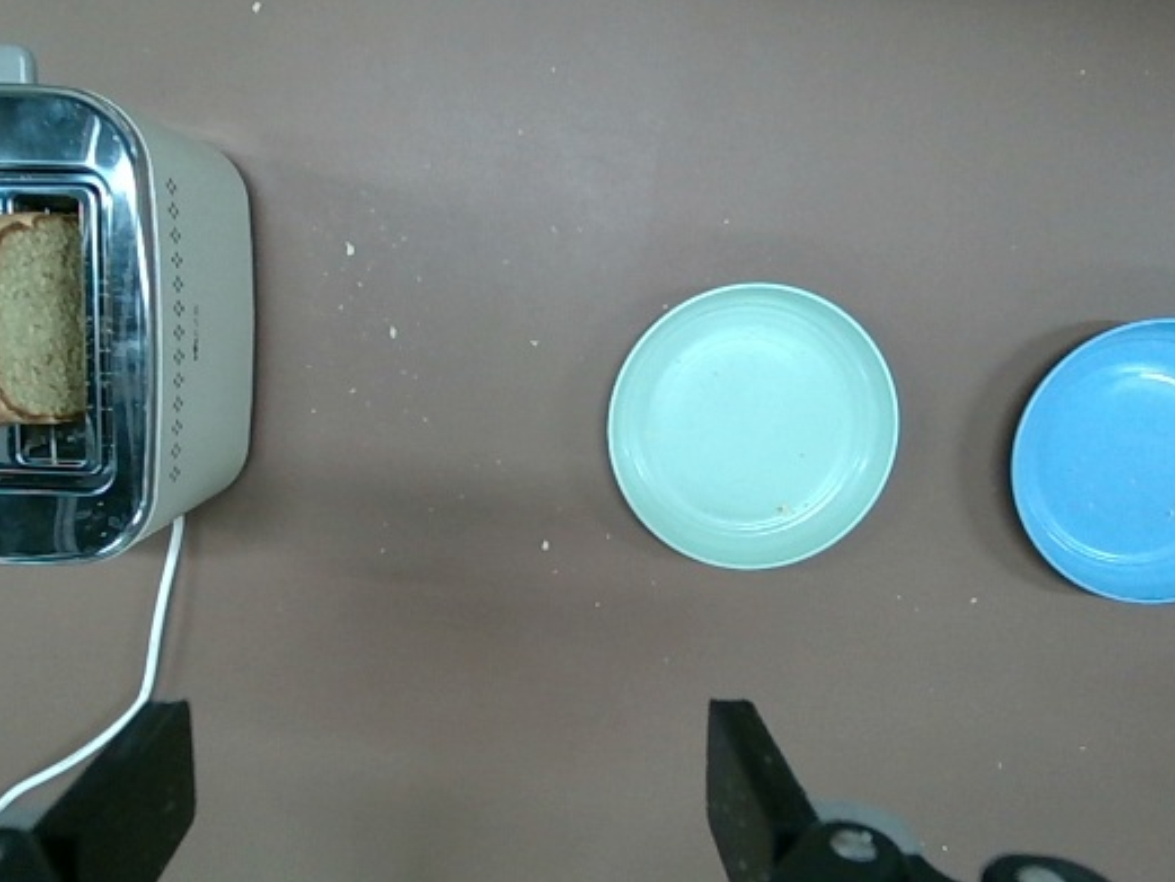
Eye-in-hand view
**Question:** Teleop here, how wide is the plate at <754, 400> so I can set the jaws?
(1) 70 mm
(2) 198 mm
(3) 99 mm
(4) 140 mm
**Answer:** (2) 198 mm

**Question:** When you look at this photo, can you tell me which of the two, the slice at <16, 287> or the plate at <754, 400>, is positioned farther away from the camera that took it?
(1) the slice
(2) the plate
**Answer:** (2) the plate

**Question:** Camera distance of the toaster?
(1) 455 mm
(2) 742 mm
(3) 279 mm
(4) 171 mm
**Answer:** (1) 455 mm

